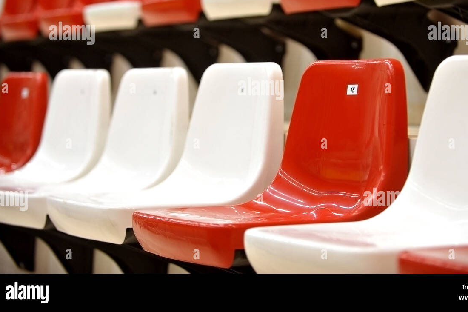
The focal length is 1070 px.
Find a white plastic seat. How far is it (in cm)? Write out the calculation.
Position in the image: (205, 160)
Edge pixels: (76, 235), (282, 99)
Span in the image = sqrt((282 - 76)^2 + (235 - 99)^2) = 247 px
Physical span ≈ 53.9 cm
Distance from the camera = focal length * physical span / span in the image = 1070 * 53.9 / 247 = 233.5 cm
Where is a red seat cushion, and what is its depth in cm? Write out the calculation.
Position in the image: (309, 165)
Edge pixels: (163, 256), (404, 97)
Span in the image = sqrt((404 - 163)^2 + (256 - 97)^2) = 289 px
Physical span ≈ 57.7 cm
Distance from the camera = focal length * physical span / span in the image = 1070 * 57.7 / 289 = 213.6 cm
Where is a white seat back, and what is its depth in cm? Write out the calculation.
Position in the image: (72, 127)
Edge pixels: (50, 182), (95, 69)
Span in the image = sqrt((95 - 50)^2 + (182 - 69)^2) = 122 px
Physical span ≈ 31.9 cm
Distance from the camera = focal length * physical span / span in the image = 1070 * 31.9 / 122 = 279.8 cm
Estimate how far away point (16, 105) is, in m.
3.05
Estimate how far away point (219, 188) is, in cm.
232.0
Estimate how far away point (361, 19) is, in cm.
257.0
